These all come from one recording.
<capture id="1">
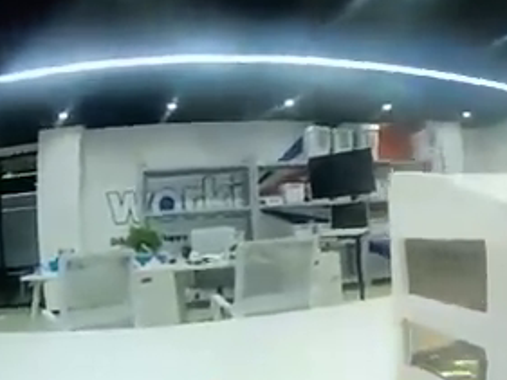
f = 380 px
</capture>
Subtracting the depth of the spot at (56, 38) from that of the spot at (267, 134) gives 2.51 m.
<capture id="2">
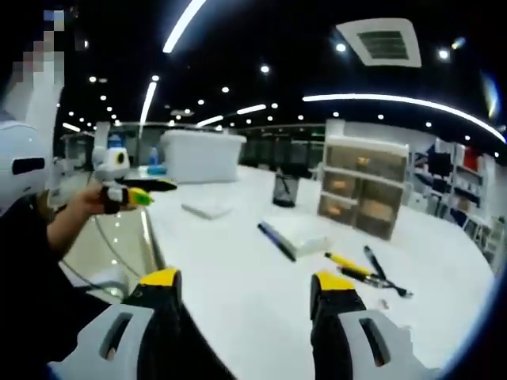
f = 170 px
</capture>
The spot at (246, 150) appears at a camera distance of 5.91 m.
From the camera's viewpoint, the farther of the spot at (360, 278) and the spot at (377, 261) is the spot at (377, 261).
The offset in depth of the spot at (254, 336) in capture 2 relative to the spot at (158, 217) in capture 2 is -0.23 m.
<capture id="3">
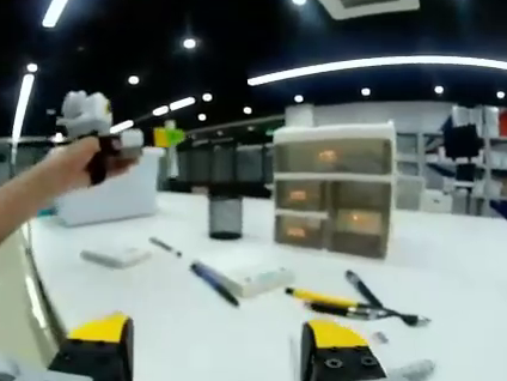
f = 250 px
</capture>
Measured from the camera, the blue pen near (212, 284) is 0.31 m away.
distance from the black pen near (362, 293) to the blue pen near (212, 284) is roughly 0.19 m
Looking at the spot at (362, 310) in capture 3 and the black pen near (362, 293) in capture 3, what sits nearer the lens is the spot at (362, 310) in capture 3.
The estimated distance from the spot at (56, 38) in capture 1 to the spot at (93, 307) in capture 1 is 2.49 m.
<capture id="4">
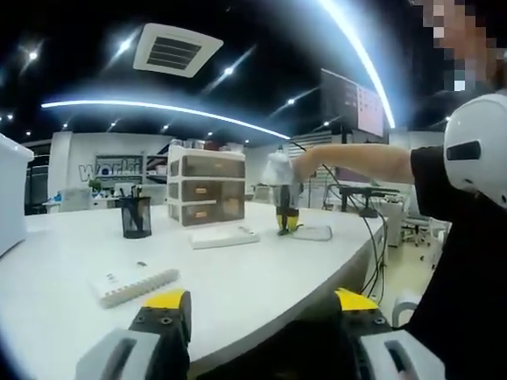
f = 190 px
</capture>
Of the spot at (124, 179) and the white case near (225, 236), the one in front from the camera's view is the white case near (225, 236).
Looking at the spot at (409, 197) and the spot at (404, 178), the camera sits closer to the spot at (404, 178).
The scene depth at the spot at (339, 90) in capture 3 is 4.92 m.
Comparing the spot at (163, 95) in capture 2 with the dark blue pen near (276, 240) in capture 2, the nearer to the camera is the dark blue pen near (276, 240) in capture 2.
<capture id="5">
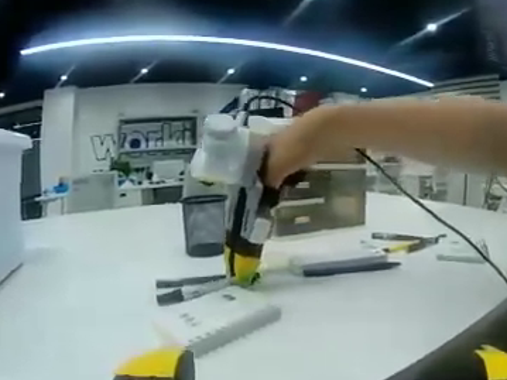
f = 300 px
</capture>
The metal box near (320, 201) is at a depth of 0.60 m.
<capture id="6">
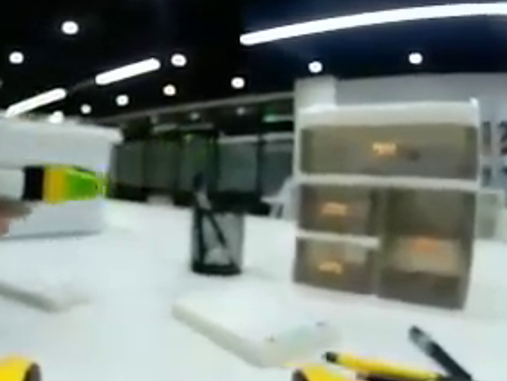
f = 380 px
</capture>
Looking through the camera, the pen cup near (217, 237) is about 0.53 m away.
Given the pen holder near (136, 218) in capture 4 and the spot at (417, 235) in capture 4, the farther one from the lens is the spot at (417, 235) in capture 4.
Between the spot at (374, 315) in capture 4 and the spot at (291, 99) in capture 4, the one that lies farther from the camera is the spot at (291, 99) in capture 4.
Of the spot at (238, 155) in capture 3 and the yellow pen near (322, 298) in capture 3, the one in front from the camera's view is the yellow pen near (322, 298) in capture 3.
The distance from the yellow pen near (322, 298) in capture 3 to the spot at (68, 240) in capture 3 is 0.57 m.
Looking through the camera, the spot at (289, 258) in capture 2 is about 0.25 m away.
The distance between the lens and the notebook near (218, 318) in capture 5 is 0.26 m.
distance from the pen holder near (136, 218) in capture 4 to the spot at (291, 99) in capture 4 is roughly 3.90 m
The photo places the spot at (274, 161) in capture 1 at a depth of 5.43 m.
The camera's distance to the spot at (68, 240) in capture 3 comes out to 0.48 m.
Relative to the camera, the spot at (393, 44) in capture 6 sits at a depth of 4.56 m.
